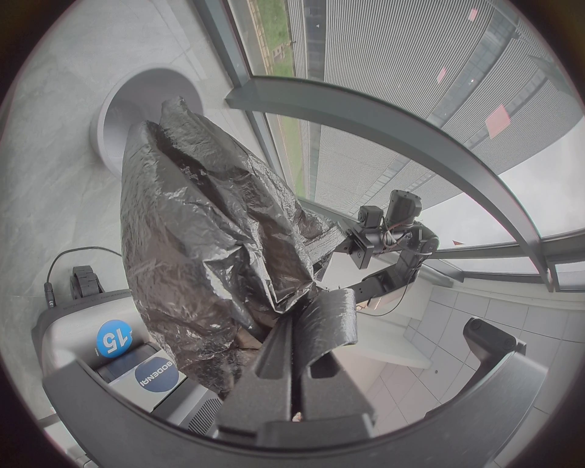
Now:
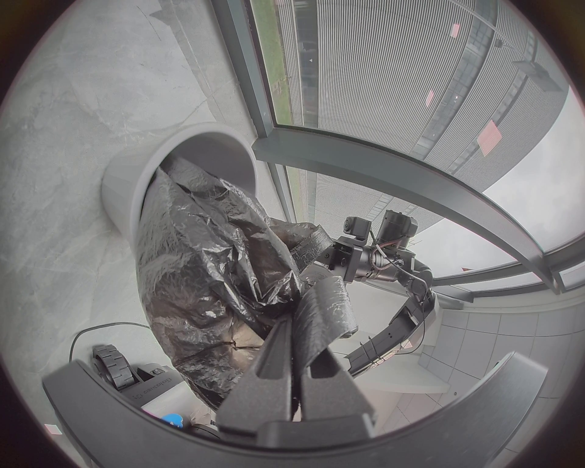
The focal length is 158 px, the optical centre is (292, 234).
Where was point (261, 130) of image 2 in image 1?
[235, 81]
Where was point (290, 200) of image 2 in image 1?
[276, 155]
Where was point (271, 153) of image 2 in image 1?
[248, 101]
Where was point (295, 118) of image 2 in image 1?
[269, 68]
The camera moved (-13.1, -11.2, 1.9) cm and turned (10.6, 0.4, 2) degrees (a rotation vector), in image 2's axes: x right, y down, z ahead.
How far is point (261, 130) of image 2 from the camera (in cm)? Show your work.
Same point in image 1: (235, 81)
Lens distortion: too large to triangulate
Estimated depth ≈ 55.5 cm
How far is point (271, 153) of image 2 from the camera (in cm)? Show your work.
Same point in image 1: (248, 101)
Lens distortion: too large to triangulate
Estimated depth ≈ 56.1 cm
